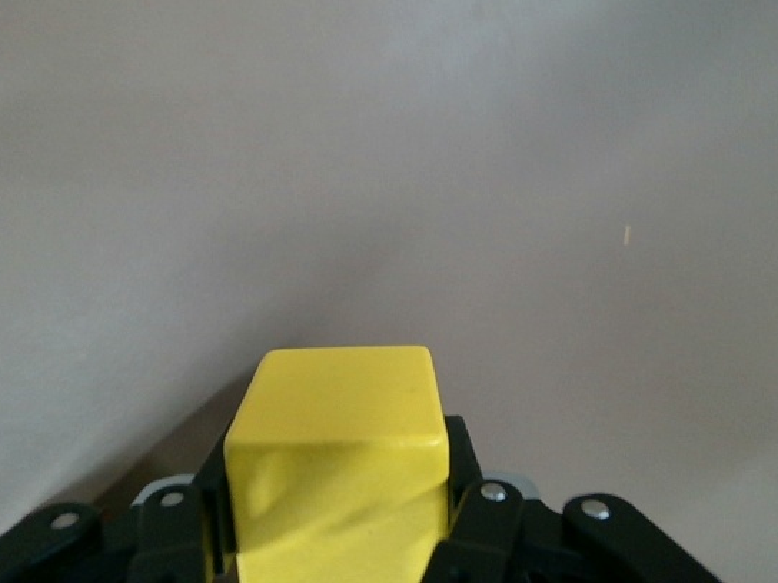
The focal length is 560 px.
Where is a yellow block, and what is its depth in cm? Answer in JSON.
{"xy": [336, 446], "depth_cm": 11.7}
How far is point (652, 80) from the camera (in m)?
0.399
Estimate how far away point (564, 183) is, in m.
0.411
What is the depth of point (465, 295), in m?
0.425
